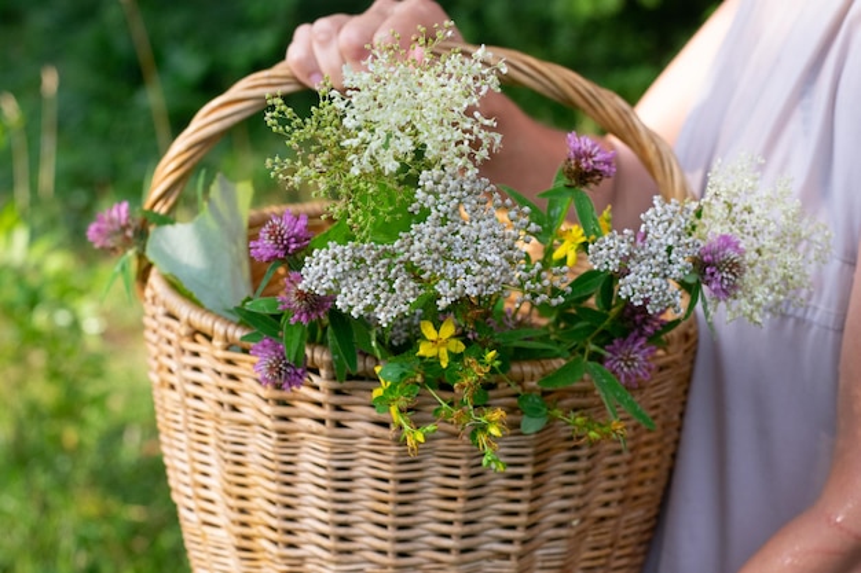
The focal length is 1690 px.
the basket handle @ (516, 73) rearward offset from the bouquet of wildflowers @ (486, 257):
5.1 inches
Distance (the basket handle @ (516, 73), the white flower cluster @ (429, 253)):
6.6 inches
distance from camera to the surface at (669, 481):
38.7 inches
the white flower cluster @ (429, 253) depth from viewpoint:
29.9 inches
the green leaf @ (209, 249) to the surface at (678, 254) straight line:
10.7 inches
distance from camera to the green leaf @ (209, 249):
36.5 inches
